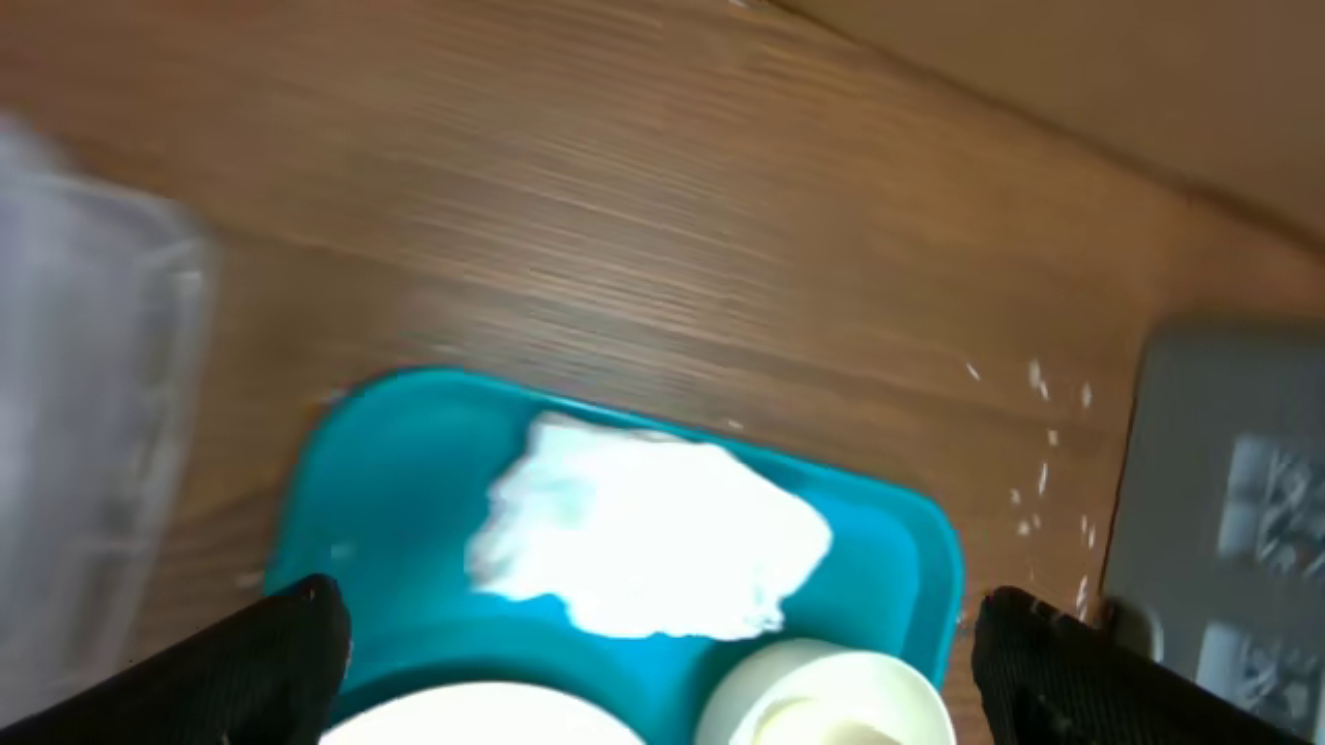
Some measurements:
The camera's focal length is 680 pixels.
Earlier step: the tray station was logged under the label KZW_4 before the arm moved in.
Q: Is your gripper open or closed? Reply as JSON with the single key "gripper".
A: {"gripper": "open"}
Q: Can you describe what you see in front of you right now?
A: I'm looking down at a brown wood-grain surface, with two dark gripper fingers at the lower corners of my view. Between them is a teal tray holding a crumpled white item, a white cup-like object and part of another white rounded object. A clear plastic container is on the left, a grey object is on the right, and small white bits are scattered on the surface.
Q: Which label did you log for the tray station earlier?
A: The tray station was logged under the label KZW_4.
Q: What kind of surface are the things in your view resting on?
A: A brown wood-grain surface
Q: Quick check: width of the crumpled white paper at (653, 526)?
A: 3.5 in
Q: What's the straight distance from the teal tray at (384, 456) over to the crumpled white paper at (653, 526)?
A: 4.3 in
